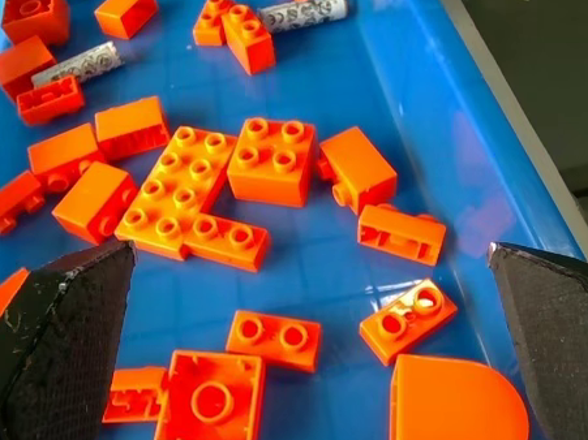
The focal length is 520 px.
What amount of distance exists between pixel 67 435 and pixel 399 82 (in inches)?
7.54

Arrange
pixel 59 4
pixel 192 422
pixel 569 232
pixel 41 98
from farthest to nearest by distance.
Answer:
1. pixel 59 4
2. pixel 41 98
3. pixel 192 422
4. pixel 569 232

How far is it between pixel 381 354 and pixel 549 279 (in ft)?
0.31

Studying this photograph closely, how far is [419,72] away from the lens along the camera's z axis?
0.20 meters

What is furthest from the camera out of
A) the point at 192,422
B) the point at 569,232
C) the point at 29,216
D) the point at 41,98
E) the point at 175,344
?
the point at 41,98

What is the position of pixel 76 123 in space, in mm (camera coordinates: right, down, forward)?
(-106, -47, 245)

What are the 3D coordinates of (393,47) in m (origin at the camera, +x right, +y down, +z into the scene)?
(0.042, -0.073, 0.221)

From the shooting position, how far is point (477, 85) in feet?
0.54

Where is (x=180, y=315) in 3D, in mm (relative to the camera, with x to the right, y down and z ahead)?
(-42, 35, 186)

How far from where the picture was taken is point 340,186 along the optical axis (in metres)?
0.20

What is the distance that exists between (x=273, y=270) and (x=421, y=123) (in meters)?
0.08

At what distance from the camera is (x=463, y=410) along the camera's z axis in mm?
136

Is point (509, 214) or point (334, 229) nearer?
point (509, 214)

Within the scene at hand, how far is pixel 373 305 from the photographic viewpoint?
0.18 meters

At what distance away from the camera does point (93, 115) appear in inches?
9.72

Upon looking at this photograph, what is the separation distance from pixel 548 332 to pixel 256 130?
151 mm

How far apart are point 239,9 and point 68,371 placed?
22.7 cm

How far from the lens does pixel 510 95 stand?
0.786 feet

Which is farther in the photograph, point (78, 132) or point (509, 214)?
point (78, 132)

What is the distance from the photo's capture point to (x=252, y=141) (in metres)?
0.21

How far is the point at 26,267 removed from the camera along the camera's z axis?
0.663 feet

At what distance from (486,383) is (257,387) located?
0.214 feet

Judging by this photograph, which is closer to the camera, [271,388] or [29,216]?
[271,388]
